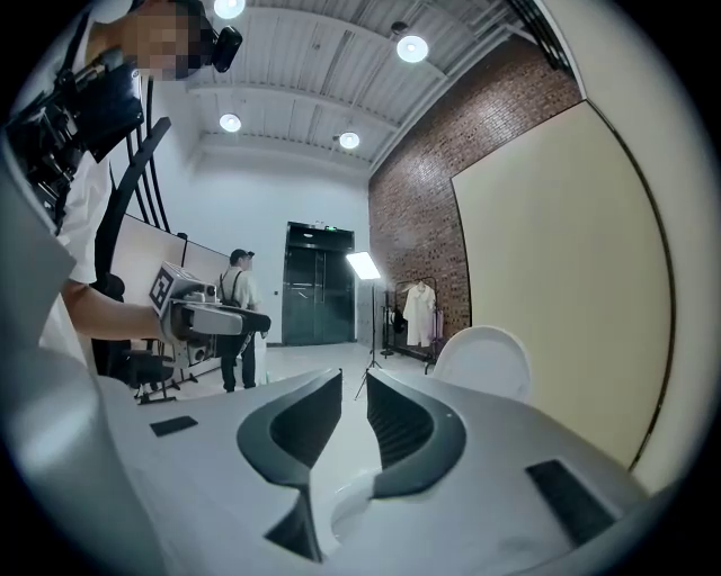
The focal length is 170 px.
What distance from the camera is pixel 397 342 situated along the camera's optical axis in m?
3.444

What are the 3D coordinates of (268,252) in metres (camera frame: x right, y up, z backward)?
(-2.157, 0.849, -3.898)

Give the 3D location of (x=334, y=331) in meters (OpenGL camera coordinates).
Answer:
(-0.595, -1.198, -4.477)

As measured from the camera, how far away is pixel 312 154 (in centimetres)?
441.3

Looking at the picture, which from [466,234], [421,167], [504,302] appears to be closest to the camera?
[504,302]

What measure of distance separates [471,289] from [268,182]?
5202mm

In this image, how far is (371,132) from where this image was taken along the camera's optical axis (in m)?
3.766

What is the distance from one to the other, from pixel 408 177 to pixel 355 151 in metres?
2.464

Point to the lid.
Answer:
(484, 360)

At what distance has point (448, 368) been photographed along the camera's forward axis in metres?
0.528

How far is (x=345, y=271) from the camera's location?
4.786 meters

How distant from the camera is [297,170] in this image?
4.278m

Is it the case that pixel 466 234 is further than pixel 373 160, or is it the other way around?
pixel 373 160

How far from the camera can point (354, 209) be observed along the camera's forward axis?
497.3cm

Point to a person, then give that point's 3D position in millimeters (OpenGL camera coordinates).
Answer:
(240,288), at (-1136, -16, -1490)

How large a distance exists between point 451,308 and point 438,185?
7.217 ft

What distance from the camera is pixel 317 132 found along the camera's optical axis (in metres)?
3.772

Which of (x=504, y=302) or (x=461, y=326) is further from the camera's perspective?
(x=461, y=326)

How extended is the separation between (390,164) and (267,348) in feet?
18.763
